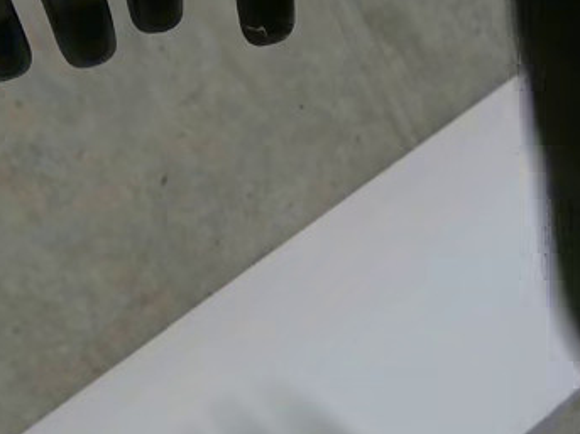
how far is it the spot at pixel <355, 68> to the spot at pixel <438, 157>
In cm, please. Approx. 10.6 cm
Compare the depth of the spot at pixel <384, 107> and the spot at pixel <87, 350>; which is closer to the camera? The spot at pixel <87, 350>
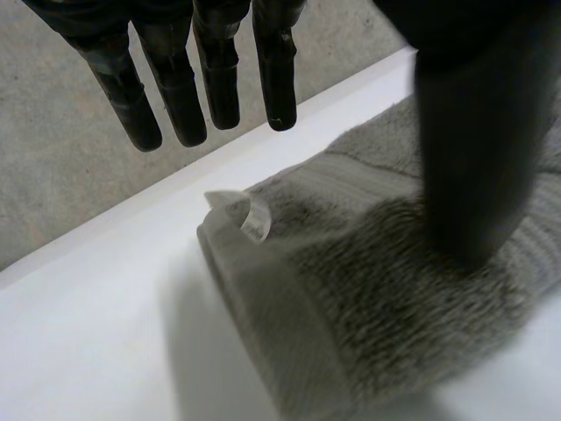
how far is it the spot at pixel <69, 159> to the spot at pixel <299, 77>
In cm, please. Approx. 41.1 cm
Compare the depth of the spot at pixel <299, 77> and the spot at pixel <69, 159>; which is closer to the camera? The spot at pixel <69, 159>
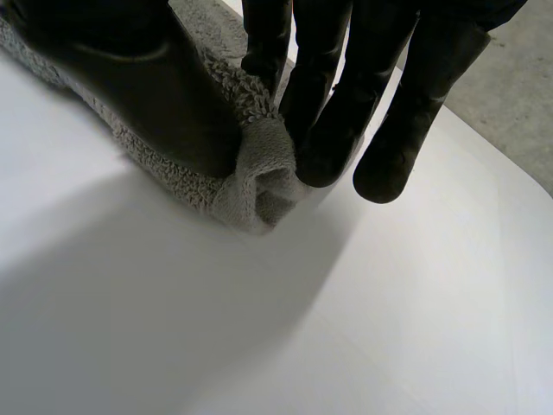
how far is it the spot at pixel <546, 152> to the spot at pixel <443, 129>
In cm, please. Approx. 19.4 cm
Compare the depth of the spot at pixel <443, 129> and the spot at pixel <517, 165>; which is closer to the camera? The spot at pixel <443, 129>
